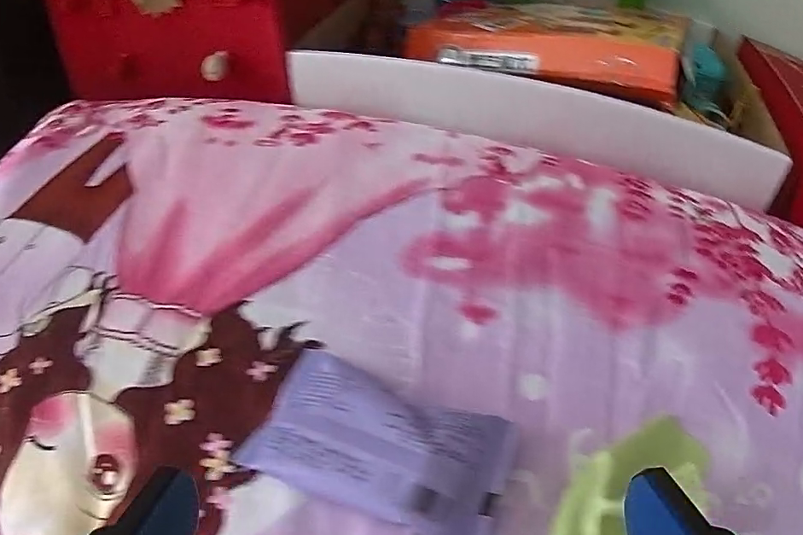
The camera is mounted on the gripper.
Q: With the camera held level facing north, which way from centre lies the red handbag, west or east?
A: west
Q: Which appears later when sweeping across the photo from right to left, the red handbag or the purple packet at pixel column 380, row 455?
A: the red handbag
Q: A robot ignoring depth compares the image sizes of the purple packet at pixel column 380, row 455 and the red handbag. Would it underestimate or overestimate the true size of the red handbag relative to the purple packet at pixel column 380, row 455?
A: underestimate
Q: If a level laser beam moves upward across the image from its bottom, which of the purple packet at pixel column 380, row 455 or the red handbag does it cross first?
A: the purple packet
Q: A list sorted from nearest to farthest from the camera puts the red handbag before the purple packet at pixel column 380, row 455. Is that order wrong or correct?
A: wrong
